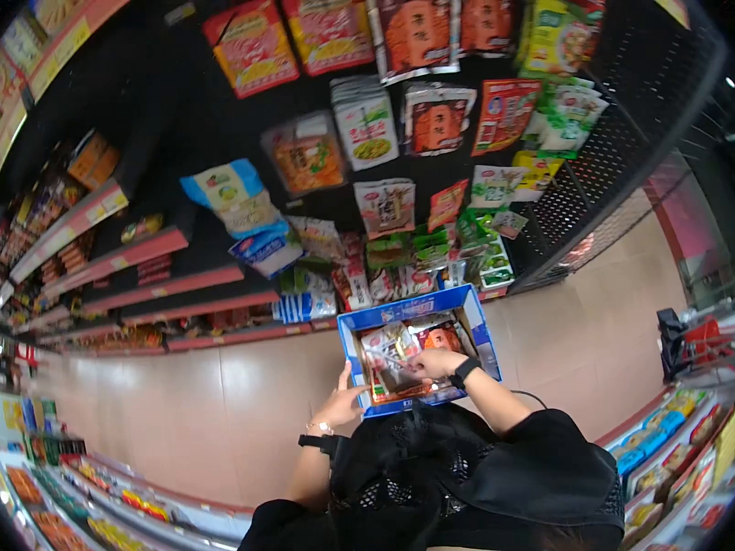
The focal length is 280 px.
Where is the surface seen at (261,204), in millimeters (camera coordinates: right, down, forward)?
(-205, -136, 507)

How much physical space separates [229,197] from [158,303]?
0.85m

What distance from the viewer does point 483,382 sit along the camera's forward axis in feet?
1.33

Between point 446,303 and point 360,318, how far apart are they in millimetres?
206

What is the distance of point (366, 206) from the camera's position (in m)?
0.69

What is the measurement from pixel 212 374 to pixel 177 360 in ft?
0.85

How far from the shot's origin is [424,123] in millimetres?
484

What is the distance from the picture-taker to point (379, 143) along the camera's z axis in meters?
0.51

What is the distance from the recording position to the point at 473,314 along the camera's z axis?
0.61 metres

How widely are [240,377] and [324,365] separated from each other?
47.1 centimetres

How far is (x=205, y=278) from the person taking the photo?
0.65m

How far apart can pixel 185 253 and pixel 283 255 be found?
28.7 cm

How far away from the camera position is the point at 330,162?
1.728 ft

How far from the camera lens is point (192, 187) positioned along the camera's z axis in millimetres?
432

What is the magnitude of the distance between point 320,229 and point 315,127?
0.834 feet

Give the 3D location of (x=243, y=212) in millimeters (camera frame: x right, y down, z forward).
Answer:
(-239, -121, 500)

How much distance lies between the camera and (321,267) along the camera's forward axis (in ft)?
3.89

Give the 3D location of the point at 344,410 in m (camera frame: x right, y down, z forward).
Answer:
(-0.040, 0.247, 0.474)
